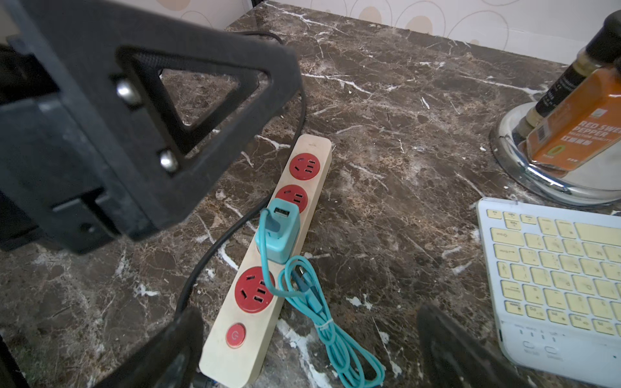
Question: From the camera's view, which side of the gripper is the power strip at <242, 329> on, right or left? Return JSON.
Answer: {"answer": "left"}

Question: Sweeping a ruler's edge bottom-to-top across the picture, which object does it meet first, the power strip at <242, 329> or the teal charger block at <283, 219>? Return JSON.
Answer: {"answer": "the power strip"}

